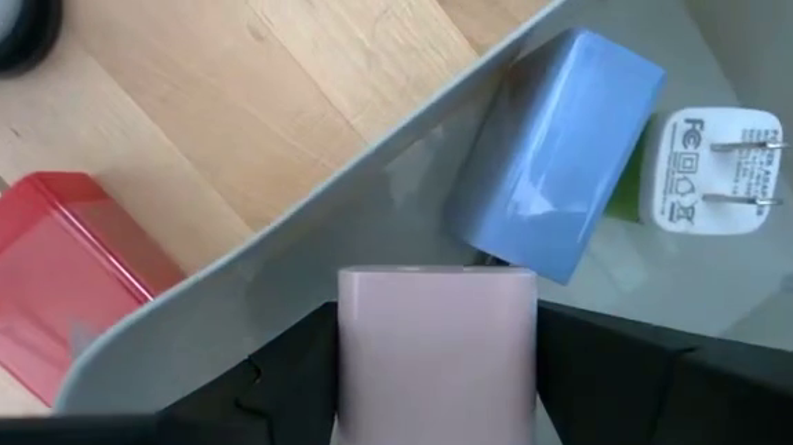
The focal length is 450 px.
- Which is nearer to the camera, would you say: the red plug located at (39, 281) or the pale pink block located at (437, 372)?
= pale pink block
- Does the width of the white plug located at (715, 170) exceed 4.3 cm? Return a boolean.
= false
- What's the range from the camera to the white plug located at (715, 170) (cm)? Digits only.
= 10.5
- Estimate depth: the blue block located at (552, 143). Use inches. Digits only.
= 4.1
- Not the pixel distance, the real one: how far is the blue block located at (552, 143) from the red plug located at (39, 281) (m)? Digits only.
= 0.137
